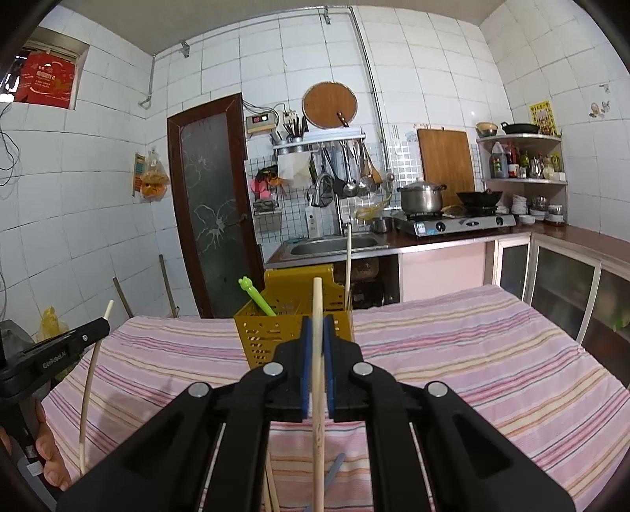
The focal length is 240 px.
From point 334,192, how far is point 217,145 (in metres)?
0.924

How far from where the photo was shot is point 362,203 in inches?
60.49

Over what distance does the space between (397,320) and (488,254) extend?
103.3 centimetres

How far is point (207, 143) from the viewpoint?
1.510m

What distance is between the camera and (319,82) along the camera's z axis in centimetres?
137.3

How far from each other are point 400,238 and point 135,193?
6.080 ft

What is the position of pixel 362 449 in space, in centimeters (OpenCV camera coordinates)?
(5.1, 21.0, 20.3)

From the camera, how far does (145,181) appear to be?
141.4cm

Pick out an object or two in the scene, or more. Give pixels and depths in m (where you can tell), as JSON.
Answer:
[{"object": "stove", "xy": [453, 225], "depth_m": 1.095}, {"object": "grey-blue handle", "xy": [334, 469]}]

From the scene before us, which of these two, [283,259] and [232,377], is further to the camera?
[283,259]

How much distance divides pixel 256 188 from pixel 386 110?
3.476ft

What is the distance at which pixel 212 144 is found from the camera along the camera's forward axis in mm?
1511

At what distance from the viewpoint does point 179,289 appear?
1.780m

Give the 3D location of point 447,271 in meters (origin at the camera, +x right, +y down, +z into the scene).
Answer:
(0.686, 0.066, 1.132)

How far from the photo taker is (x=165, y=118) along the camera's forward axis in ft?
4.687

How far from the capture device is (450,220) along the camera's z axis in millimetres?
1099

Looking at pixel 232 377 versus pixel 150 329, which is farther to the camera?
pixel 150 329

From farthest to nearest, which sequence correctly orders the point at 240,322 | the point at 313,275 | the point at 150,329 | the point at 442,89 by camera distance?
the point at 442,89 → the point at 150,329 → the point at 313,275 → the point at 240,322
